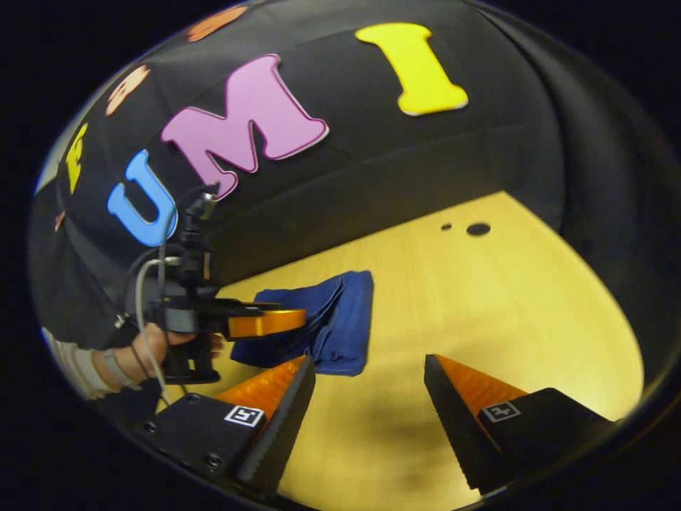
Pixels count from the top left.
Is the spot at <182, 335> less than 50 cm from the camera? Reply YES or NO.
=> YES
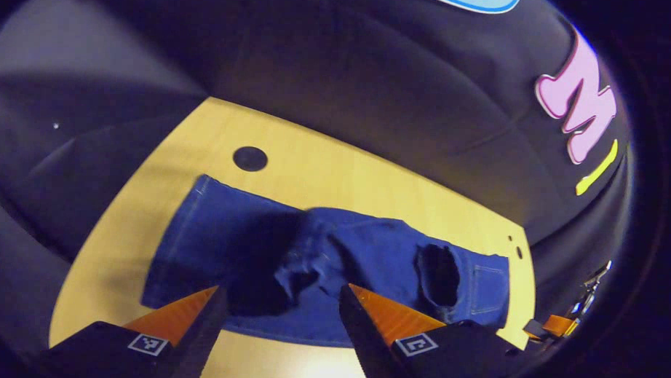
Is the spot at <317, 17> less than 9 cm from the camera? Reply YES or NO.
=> NO
